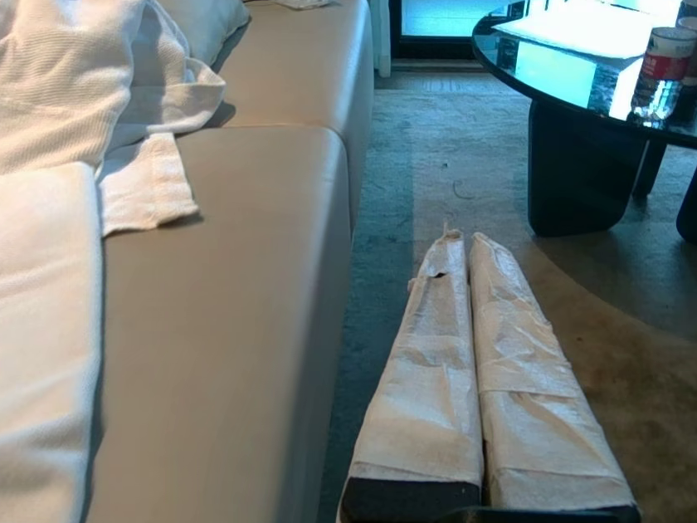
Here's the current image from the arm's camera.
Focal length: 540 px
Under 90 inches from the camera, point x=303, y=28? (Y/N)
Y
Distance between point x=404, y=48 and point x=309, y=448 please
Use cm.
225.0 centimetres
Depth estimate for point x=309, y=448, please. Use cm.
48.0 centimetres
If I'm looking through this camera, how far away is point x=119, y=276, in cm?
55.3 centimetres
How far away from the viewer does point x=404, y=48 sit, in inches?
95.0 inches
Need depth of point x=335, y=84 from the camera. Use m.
1.009 metres
